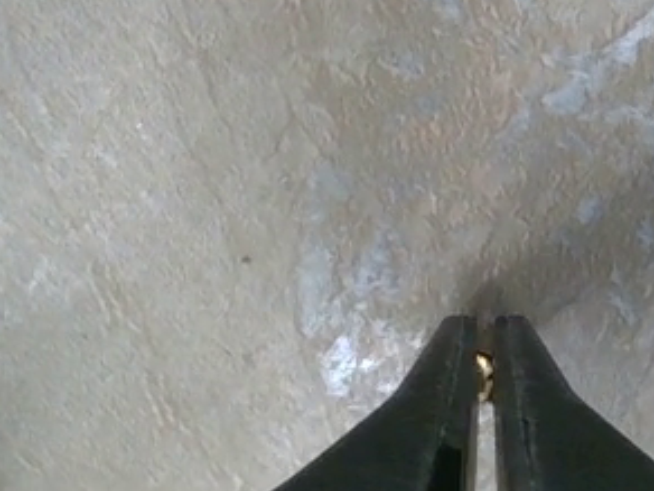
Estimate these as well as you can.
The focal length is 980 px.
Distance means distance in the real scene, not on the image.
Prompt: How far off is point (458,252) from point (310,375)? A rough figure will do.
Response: Roughly 0.03 meters.

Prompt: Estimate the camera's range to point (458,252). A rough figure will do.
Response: Roughly 0.15 meters from the viewpoint.

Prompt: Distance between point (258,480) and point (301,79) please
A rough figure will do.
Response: It's about 0.07 meters.

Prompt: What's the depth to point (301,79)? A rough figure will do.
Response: Depth: 0.14 meters.

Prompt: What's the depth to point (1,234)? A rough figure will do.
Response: Looks like 0.15 meters.

